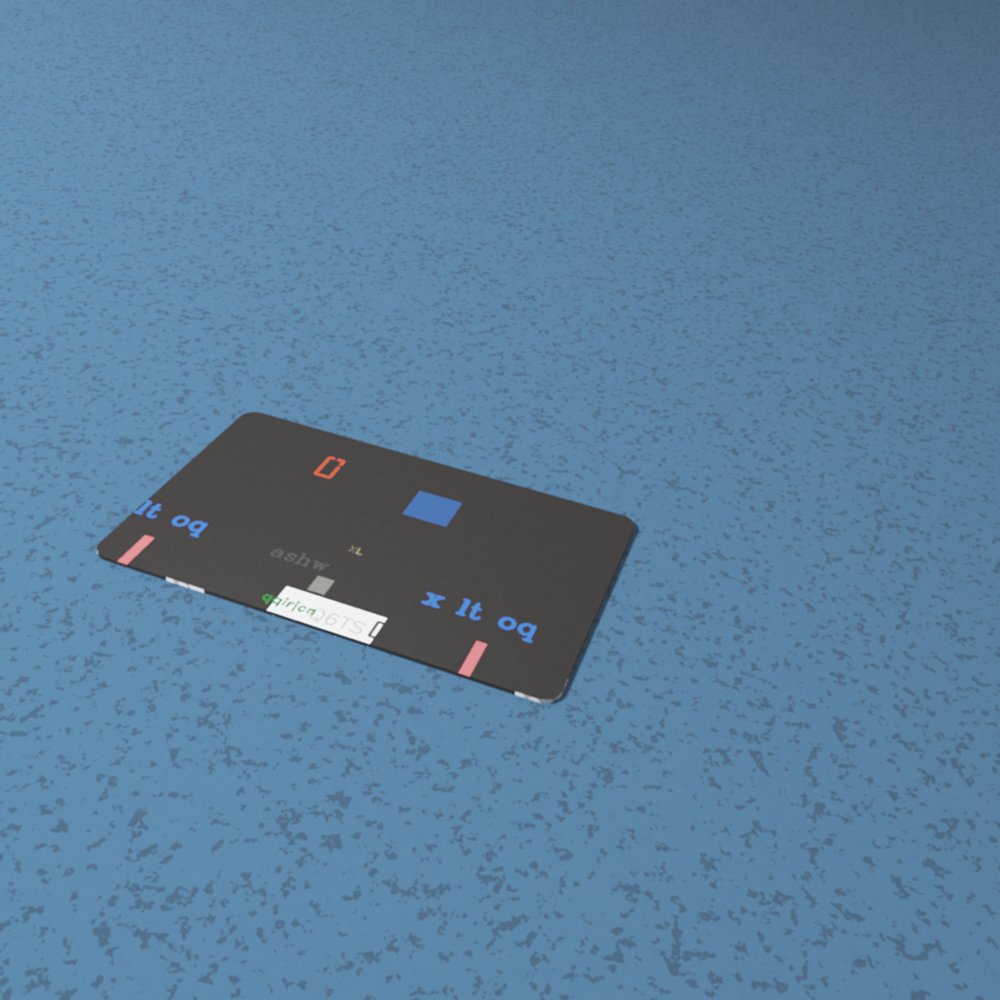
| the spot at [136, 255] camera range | 0.292 meters. |
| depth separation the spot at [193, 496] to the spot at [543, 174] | 0.164 meters. |
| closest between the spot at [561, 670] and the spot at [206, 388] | The spot at [561, 670]. |
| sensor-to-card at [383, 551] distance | 0.200 meters. |
